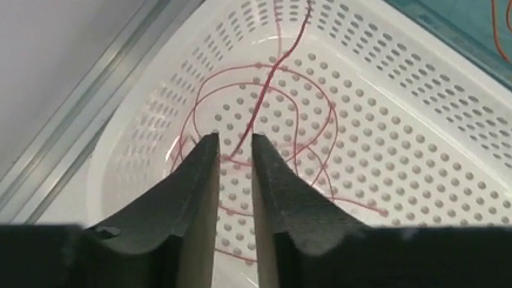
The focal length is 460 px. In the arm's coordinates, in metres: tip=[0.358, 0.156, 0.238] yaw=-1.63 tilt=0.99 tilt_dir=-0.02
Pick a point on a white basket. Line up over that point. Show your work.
White basket: pixel (438, 148)
Going straight down, the gripper lands at: (241, 143)
Offset right in the image ≈ 0.157 m
Offset up in the image ≈ -0.004 m
Image right, in the arm's axes = (cos(yaw), sin(yaw)) = (cos(-1.63), sin(-1.63)) = (-0.059, -0.998)
Image up, in the arm's axes = (-sin(yaw), cos(yaw)) = (0.998, -0.059)
Move = offset right × image right + offset up × image up = 0.157 × (-0.059, -0.998) + (-0.004) × (0.998, -0.059) = (-0.013, -0.156) m
New position = tip + move = (0.358, 0.156) + (-0.013, -0.156) = (0.345, 0.000) m
Distance to move = √((-0.013)² + (-0.156)²) = 0.157 m
Lined up before the move (within 0.02 m)? 0.157 ≥ 0.02, so no
